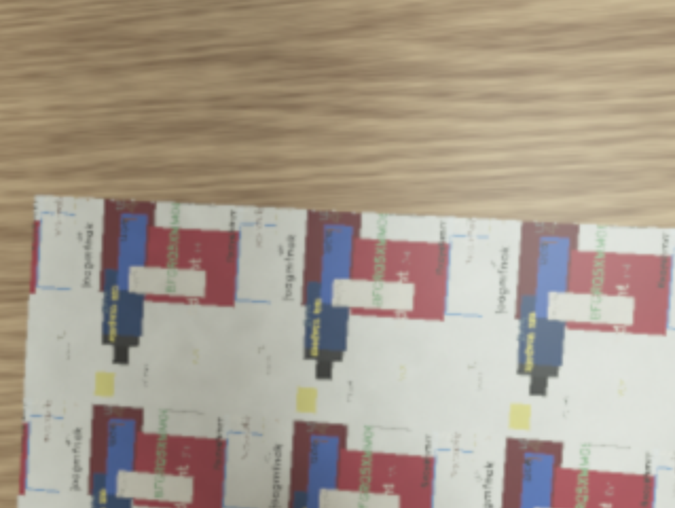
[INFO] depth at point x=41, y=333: 0.28 meters
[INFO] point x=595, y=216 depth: 0.26 meters
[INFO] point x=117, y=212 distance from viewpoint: 0.28 meters
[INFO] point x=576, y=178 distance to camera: 0.26 meters
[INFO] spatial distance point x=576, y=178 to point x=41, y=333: 0.24 meters
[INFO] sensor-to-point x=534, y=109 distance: 0.27 meters
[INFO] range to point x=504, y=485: 0.25 meters
